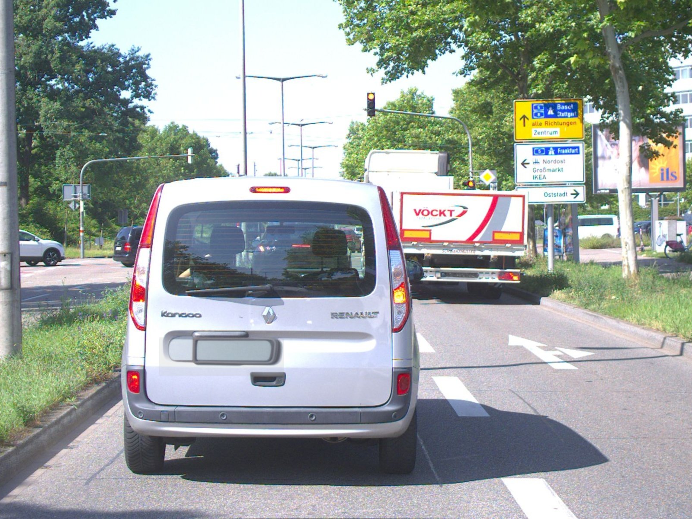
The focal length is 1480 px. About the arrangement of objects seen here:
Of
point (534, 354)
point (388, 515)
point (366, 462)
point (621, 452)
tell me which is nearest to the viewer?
point (388, 515)

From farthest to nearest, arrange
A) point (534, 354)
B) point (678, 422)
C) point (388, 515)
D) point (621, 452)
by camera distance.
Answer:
point (534, 354) > point (678, 422) > point (621, 452) > point (388, 515)

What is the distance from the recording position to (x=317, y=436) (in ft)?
26.1

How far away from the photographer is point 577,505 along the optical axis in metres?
8.31

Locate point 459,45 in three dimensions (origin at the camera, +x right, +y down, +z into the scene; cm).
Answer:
(343, -640, 4467)

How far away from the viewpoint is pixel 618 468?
9594 mm

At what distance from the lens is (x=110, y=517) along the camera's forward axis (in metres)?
7.72

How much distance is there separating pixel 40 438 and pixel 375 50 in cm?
3567

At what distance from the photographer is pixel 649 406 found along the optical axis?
42.5 feet

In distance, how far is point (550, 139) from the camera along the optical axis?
137 ft

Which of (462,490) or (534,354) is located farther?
(534,354)

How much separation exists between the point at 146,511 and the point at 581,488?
2.56m

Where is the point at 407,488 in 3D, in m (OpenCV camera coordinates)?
(0.35, 1.29, 8.40)

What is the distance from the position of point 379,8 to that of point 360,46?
134 cm

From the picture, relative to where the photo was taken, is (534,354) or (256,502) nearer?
(256,502)

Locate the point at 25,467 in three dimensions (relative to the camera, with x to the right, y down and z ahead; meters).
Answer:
(-1.92, 1.23, 8.83)

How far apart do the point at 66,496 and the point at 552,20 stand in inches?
1318

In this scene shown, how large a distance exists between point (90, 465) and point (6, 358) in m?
3.93

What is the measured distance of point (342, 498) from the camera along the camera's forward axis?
843 cm

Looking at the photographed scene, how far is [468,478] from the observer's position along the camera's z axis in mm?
9185

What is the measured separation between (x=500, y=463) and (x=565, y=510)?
63.8 inches

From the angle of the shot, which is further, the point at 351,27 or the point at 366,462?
the point at 351,27

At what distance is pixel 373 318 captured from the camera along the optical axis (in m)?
8.11
